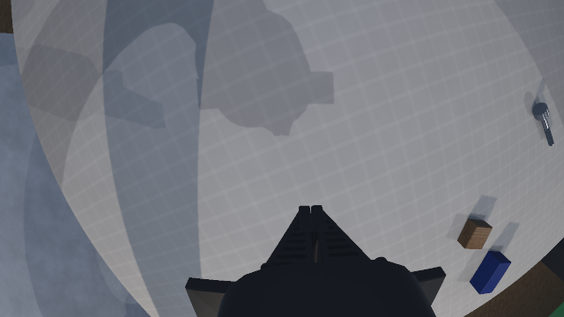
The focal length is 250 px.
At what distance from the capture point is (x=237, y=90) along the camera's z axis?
198mm

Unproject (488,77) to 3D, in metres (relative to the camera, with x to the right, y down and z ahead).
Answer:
(0.217, -0.086, 0.188)

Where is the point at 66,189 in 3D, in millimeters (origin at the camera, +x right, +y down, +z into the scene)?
(-270, 39, 228)

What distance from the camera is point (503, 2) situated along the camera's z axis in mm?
161

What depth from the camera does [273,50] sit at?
189 mm

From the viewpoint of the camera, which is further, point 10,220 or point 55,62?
point 10,220

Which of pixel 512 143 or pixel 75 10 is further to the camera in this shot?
pixel 512 143

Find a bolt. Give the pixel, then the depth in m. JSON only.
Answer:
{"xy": [541, 114], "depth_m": 0.177}

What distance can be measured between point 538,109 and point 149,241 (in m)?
0.49

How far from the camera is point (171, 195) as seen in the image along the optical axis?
22.5 cm

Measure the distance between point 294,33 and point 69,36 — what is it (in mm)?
246

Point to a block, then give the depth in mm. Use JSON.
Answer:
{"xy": [474, 234], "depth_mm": 216}

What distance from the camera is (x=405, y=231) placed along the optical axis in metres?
0.24

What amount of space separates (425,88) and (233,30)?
0.18 metres

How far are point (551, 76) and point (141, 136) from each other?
0.51m

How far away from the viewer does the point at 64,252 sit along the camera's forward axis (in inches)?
14.00

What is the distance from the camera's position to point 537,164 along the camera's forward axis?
21.4 cm

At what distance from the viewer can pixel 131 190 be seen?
0.23m

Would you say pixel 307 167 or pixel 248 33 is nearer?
pixel 248 33
